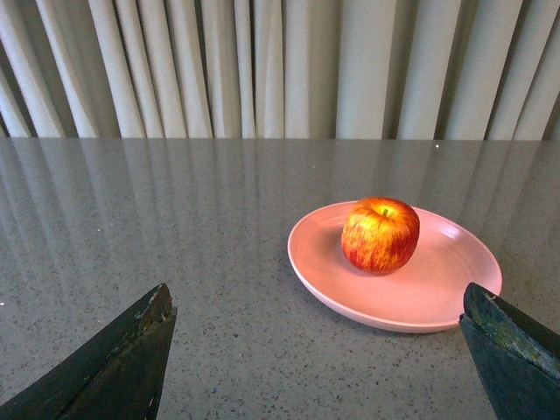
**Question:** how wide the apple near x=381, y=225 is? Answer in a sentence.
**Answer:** To grasp the apple near x=381, y=225, the gripper must open about 0.066 m.

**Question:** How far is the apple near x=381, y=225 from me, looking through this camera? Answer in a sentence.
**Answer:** From the lens, the apple near x=381, y=225 is about 0.303 m away.

